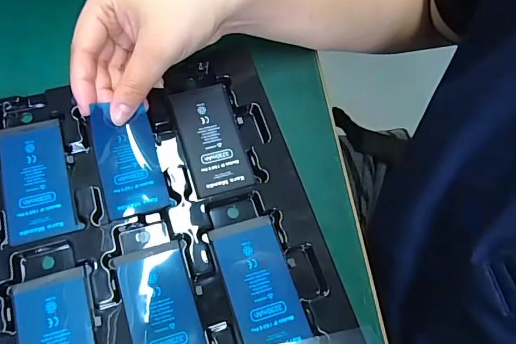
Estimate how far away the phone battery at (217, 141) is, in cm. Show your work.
Edge pixels: (195, 89), (227, 192)
True span ≈ 8.0 cm
Span in pixels = √((227 - 195)² + (192 - 89)²) = 108 px
Focal length ≈ 400 px
Depth = focal length · true span / span in pixels = 400 · 8.0 / 108 = 29.6 cm
